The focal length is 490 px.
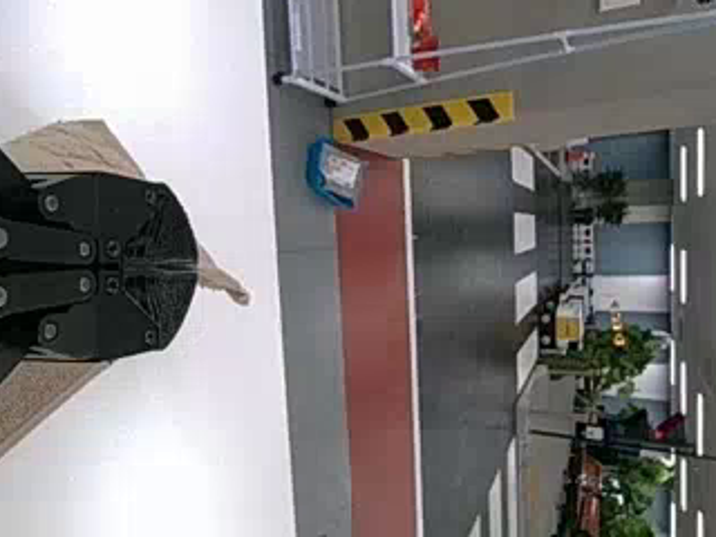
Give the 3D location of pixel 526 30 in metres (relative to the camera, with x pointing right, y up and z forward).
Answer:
(0.628, 0.888, 1.784)

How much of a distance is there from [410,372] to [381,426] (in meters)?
0.49

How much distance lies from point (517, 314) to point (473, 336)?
7.798ft

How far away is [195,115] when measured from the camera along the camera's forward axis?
43.2cm

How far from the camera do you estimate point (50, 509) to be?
320 millimetres

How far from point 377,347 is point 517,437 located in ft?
14.80

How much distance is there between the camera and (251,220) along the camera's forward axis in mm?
496

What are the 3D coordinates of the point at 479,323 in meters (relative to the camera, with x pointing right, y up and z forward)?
(1.175, -0.529, 4.673)

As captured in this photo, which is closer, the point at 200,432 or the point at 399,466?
the point at 200,432

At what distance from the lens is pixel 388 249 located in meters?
2.77

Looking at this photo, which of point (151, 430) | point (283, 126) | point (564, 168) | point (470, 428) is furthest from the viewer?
point (564, 168)

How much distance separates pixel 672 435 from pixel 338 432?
5068 millimetres

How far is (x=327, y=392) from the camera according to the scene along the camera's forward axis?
84.71 inches

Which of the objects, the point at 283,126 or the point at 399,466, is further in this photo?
the point at 399,466

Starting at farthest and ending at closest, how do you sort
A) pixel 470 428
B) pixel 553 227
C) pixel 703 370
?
pixel 553 227 > pixel 703 370 > pixel 470 428

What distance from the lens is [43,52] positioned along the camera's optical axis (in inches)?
12.54

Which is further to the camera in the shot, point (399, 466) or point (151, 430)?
point (399, 466)

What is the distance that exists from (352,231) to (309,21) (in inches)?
37.14

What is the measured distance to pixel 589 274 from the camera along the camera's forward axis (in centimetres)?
1395.6

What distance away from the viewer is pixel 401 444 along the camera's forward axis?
292.1 cm

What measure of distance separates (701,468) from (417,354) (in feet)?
27.78

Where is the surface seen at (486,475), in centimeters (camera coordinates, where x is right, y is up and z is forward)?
(130.3, -210.0, 489.4)

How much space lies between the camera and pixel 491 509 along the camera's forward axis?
5027 mm
